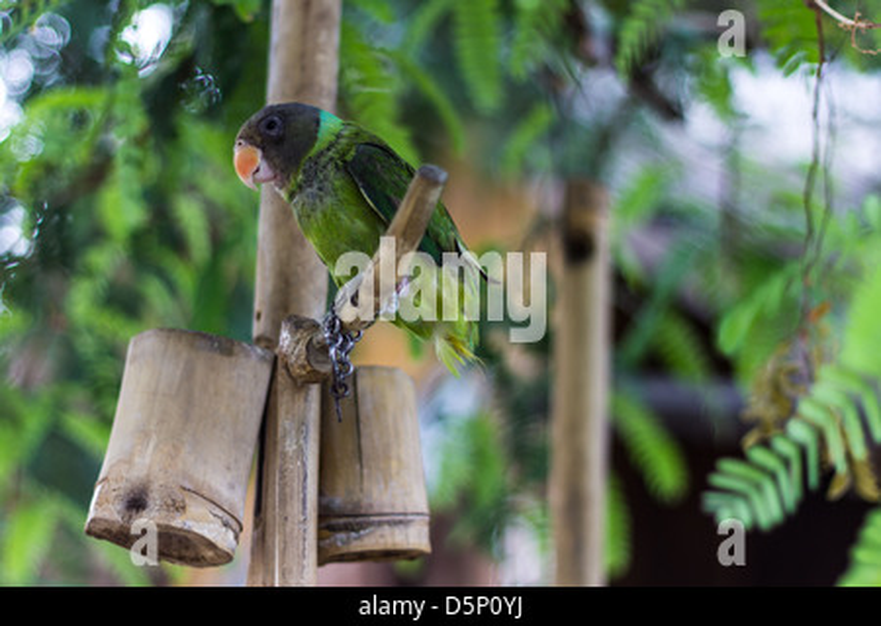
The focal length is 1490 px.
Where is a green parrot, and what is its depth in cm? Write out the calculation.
Location: (359, 210)
Endpoints: (261, 110), (476, 358)
Size in pixels = sqrt((476 - 261)^2 + (358 - 110)^2) = 328 px
True size ≈ 20.7 cm
Distance = focal length * true size / size in pixels = 1490 * 20.7 / 328 = 94.0 cm
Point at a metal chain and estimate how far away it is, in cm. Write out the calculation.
Location: (339, 357)
Endpoints: (331, 308), (341, 419)
Size in pixels = sqrt((341 - 331)^2 + (419 - 308)^2) = 111 px
True size ≈ 6.5 cm
Distance = focal length * true size / size in pixels = 1490 * 6.5 / 111 = 87.3 cm
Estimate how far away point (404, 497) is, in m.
0.928
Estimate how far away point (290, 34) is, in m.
0.974
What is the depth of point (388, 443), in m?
0.936
